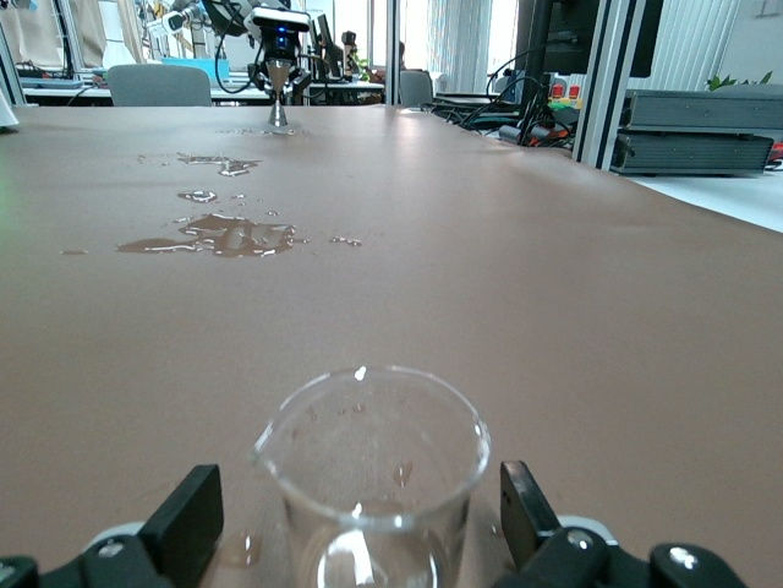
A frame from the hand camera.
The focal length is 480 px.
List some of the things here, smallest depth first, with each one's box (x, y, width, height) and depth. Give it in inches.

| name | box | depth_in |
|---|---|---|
| water puddle | [393, 461, 21, 28] | 6.9 |
| clear glass beaker | [253, 366, 238, 222] | 6.9 |
| water puddle | [117, 214, 191, 43] | 16.2 |
| water puddle | [177, 190, 41, 13] | 20.6 |
| water puddle | [179, 154, 82, 24] | 26.1 |
| gray chair | [108, 64, 104, 43] | 87.9 |

